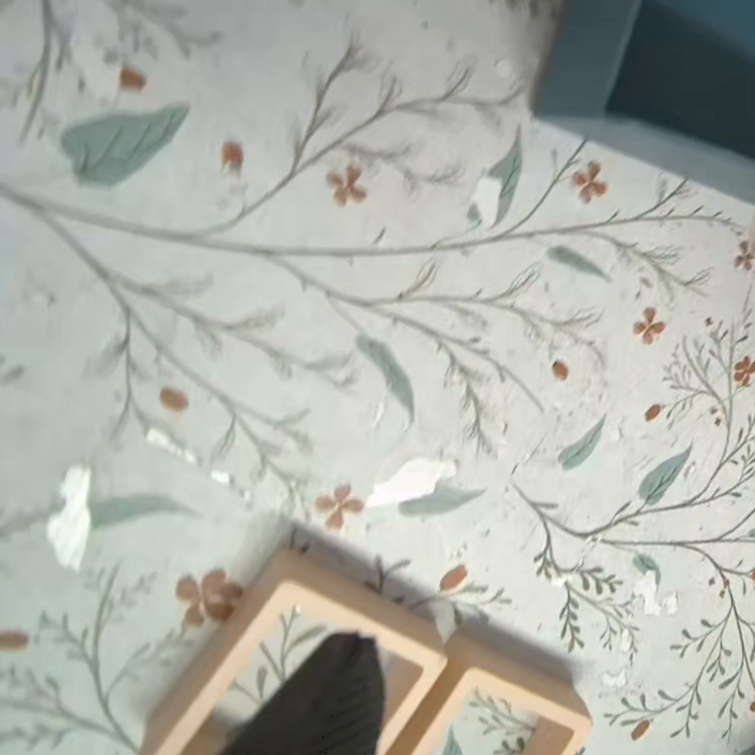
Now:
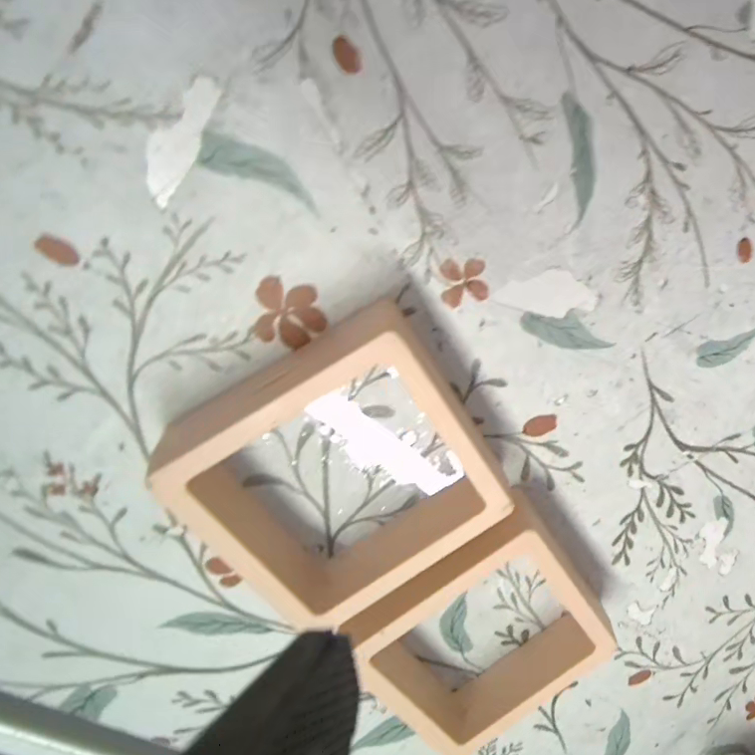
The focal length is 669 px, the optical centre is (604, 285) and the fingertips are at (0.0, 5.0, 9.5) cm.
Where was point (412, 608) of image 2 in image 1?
out of view
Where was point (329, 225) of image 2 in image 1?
[212, 519]
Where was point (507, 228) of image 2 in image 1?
[356, 451]
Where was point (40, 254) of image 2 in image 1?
out of view
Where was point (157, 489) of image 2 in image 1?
out of view
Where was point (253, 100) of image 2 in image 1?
[116, 464]
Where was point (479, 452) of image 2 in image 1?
[399, 630]
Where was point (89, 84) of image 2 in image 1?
out of view
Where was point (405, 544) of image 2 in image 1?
[374, 725]
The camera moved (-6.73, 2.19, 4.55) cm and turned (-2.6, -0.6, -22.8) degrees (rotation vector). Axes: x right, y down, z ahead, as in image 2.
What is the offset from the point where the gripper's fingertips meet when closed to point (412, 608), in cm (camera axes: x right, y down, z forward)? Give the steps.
Same point in image 1: out of view, so can't triangulate
Depth ≈ 20.1 cm
Right of the camera ≈ -5.7 cm
Down from the camera ≈ 9.1 cm
Offset = (right, down, depth) - fingertips = (-5.7, 9.1, 20.1) - (0.0, 5.0, 9.5) = (-5.7, 4.1, 10.6) cm
Between the fingers? no
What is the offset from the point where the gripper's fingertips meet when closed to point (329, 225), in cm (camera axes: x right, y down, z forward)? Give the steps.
Same point in image 1: (212, 519)
Lens distortion: small
With the camera's turn undone = (212, 519) rotated by (2.6, 0.6, 22.8) degrees = (172, 320)
Disparity in x = 172 - 329 = -157 px
Pixels from centre = 172 - 604 = -432 px
Depth = (focal length * move right - pixels from centre * move ahead) / disparity = (669 * (-6.73) - (-432) * 4.55) / (-157) = (-4502.37 - (-1965.6)) / (-157) = -2536.77 / (-157) = 16.2 cm
Right of the camera = (x - centre x) * depth / focal length = (329 - 604) * 16.2 / 669 = -6.7 cm
Down from the camera = (y - centre y) * depth / focal length = (225 - 285) * 16.2 / 669 = -1.5 cm
Offset = (right, down, depth) - fingertips = (-6.7, -1.5, 16.2) - (0.0, 5.0, 9.5) = (-6.7, -6.5, 6.7) cm
Between the fingers? no
